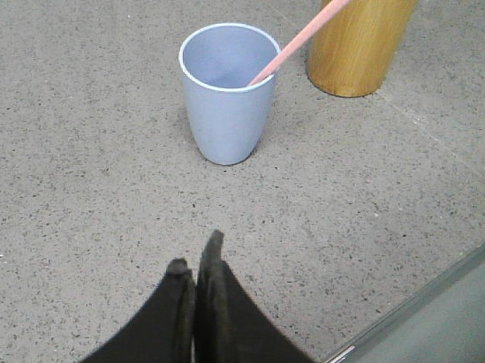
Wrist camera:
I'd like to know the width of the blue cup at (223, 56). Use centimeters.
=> 7.1
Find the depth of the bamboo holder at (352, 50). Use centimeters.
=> 40.6
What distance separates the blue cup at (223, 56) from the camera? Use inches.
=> 14.6
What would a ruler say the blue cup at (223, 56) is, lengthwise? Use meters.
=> 0.119
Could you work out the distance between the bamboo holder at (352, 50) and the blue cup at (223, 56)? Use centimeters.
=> 12.8
